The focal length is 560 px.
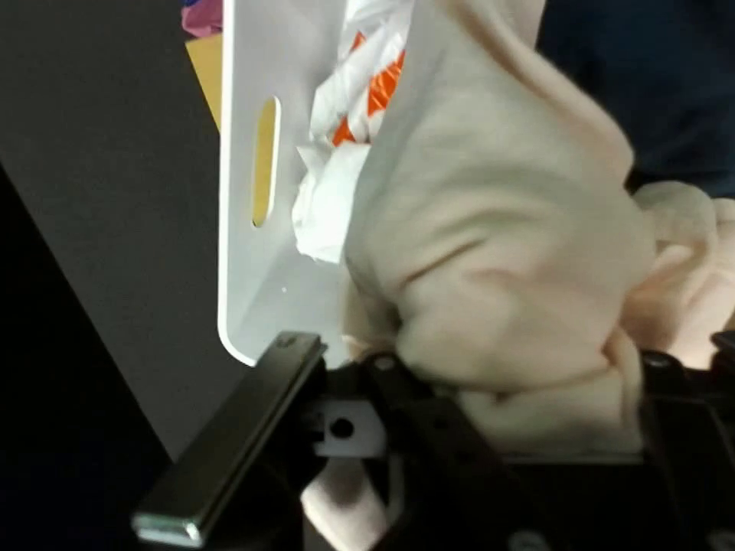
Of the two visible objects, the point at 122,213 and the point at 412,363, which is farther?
the point at 122,213

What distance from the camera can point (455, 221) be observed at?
13.0 cm

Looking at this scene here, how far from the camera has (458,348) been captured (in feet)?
0.391

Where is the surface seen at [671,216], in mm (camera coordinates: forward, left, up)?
(178, -99, 19)

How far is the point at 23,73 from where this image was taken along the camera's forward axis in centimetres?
161.8

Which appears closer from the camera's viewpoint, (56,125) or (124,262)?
(56,125)

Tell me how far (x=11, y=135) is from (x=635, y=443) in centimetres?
203.8

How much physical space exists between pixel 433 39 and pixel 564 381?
0.092 metres

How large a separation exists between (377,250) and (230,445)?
61mm

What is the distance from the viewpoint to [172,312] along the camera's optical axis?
6.179ft

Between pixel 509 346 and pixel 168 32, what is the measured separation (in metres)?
1.494

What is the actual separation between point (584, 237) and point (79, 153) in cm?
182.7

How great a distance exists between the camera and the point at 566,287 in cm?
12.4

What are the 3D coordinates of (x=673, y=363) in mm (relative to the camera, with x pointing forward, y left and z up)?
(122, -68, -20)

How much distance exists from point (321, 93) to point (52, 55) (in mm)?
1455

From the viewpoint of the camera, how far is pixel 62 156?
5.624 feet

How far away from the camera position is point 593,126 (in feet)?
0.450

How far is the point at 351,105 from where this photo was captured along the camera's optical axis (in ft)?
1.269

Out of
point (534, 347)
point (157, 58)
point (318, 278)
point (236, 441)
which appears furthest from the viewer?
point (157, 58)

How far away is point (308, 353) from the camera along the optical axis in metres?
0.123

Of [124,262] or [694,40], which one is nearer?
[694,40]

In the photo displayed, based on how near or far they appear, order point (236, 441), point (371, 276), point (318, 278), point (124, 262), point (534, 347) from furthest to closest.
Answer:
1. point (124, 262)
2. point (318, 278)
3. point (371, 276)
4. point (534, 347)
5. point (236, 441)

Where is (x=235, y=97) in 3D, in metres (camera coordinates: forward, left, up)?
(0.340, 0.078, 0.106)
